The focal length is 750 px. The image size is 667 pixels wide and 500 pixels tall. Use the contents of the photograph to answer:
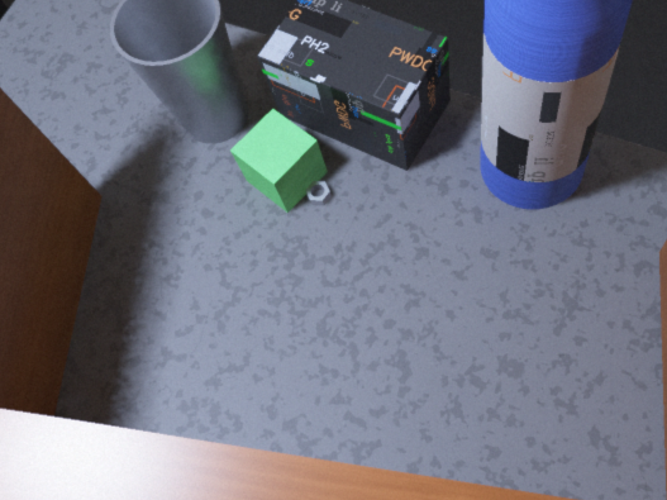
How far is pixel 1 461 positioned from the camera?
0.869ft

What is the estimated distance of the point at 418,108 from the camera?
0.526m

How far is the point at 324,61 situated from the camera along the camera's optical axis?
52.6 centimetres

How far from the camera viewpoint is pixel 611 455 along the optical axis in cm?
45.9

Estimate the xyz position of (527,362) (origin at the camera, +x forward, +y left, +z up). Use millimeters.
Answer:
(491, -129, -75)

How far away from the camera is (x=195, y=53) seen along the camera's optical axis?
49.9 centimetres

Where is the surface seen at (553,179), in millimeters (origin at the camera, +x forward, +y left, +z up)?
(497, -148, 48)

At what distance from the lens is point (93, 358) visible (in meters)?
0.544

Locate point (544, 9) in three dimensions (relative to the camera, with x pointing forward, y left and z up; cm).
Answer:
(36.2, -10.3, 11.7)

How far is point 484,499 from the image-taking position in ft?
0.764

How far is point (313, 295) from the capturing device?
1.760ft

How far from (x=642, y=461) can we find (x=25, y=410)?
0.392m

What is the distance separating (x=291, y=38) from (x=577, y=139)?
213mm

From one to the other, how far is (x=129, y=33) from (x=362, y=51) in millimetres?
163

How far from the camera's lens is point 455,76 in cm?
146.4

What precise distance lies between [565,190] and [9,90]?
18.42 inches
